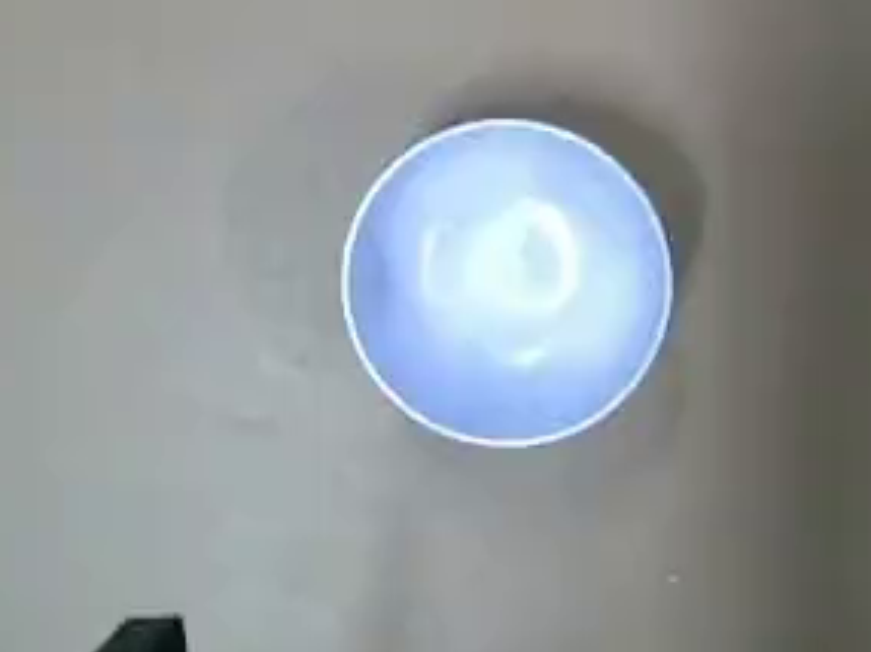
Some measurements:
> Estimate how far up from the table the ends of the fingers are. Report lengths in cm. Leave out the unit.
39.1
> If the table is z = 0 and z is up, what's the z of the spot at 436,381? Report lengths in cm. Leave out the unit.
2.0
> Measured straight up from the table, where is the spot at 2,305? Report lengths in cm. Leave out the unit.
0.0
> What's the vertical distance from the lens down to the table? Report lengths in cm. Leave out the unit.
54.2
